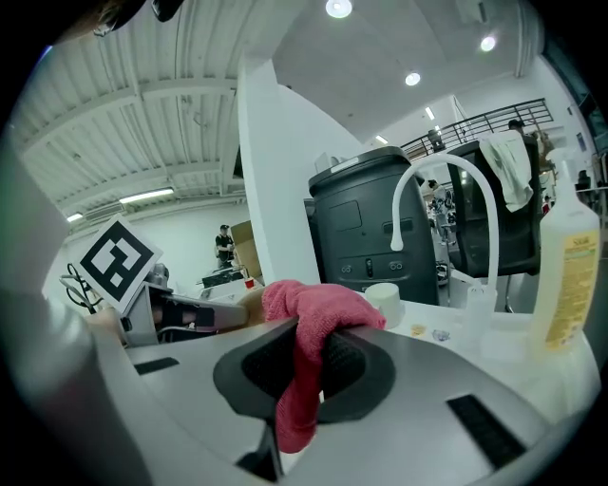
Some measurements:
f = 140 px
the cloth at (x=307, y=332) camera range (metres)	0.08
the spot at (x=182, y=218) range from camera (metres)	2.96
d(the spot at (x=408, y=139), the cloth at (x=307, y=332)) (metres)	6.62
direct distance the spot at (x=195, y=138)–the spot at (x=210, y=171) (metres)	0.75
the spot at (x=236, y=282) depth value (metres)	1.20
